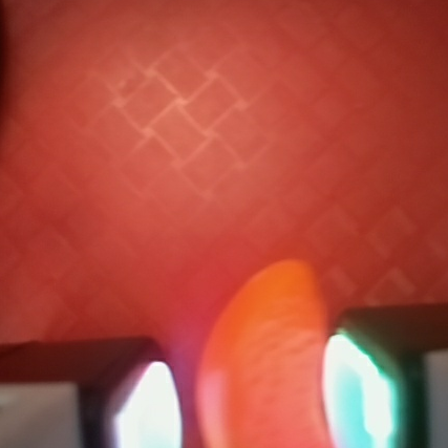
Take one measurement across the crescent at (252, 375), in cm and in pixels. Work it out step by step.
Real size ≈ 2.3 cm
Endpoints: (196, 380), (322, 369)
Apparent size = √((322 - 196)² + (380 - 369)²) = 126 px
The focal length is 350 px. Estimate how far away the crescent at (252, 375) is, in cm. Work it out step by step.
Distance from the camera = focal length · real size / apparent size = 350 · 2.3 / 126 = 6.4 cm
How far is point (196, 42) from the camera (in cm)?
6.6
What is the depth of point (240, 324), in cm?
6.3
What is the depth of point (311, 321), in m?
0.06
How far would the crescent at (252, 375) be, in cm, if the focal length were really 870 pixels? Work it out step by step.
Distance from the camera = focal length · real size / apparent size = 870 · 2.3 / 126 = 15.9 cm
